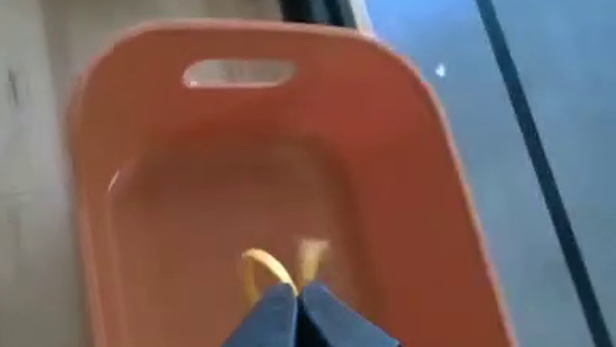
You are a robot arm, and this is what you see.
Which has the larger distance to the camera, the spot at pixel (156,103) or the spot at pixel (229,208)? The spot at pixel (229,208)
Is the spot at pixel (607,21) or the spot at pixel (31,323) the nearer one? The spot at pixel (31,323)
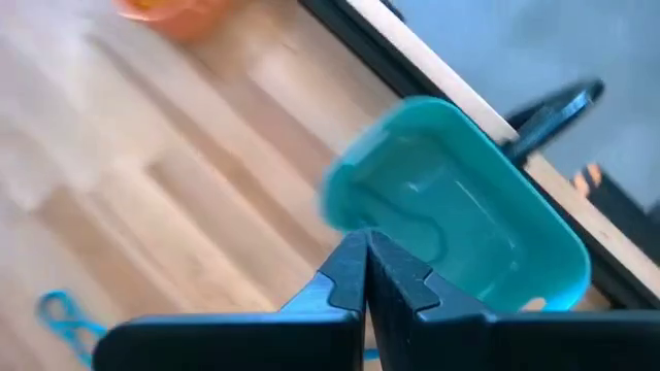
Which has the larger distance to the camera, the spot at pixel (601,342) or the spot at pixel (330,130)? The spot at pixel (330,130)
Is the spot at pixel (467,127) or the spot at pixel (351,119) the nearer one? The spot at pixel (467,127)
